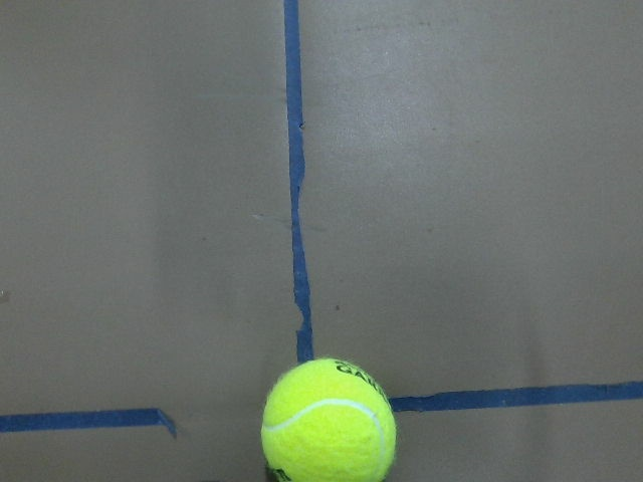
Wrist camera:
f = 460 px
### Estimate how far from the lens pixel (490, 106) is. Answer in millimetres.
From the lens, pixel (490, 106) is about 304 millimetres away.

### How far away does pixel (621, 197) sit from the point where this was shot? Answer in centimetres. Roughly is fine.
Pixel (621, 197) has a depth from the camera of 29 centimetres.

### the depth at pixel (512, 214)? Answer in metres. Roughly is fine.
From the lens, pixel (512, 214) is about 0.29 metres away.

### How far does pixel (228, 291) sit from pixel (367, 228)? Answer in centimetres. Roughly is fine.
Pixel (367, 228) and pixel (228, 291) are 10 centimetres apart.

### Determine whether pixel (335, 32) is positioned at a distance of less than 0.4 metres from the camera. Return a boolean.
true

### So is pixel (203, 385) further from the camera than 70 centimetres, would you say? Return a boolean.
false

